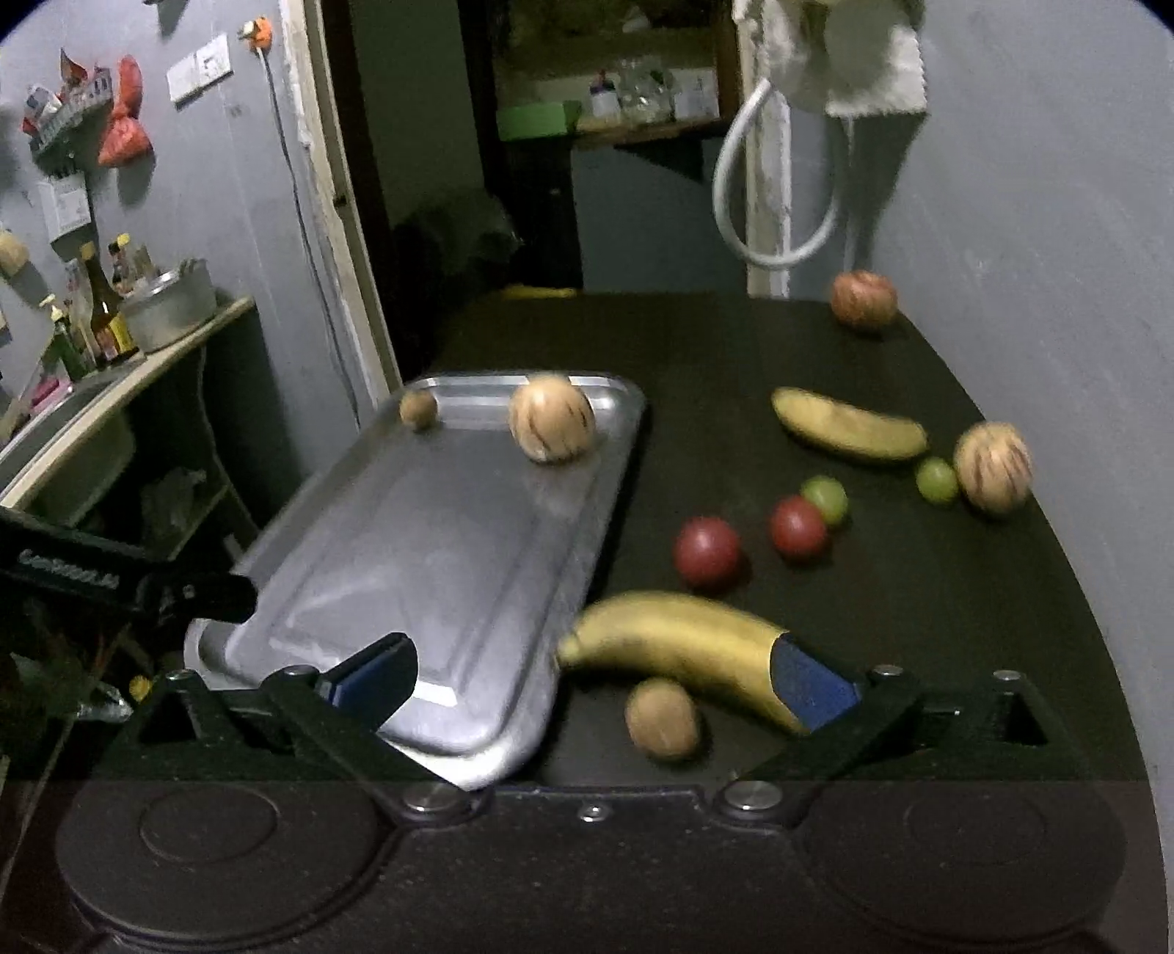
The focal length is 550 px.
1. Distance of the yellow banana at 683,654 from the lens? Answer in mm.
203
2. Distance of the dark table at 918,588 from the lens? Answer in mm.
244
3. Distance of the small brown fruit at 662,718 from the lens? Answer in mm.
188
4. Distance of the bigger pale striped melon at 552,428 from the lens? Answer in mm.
331
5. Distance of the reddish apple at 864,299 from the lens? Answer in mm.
441
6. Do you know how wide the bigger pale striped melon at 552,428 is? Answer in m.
0.052
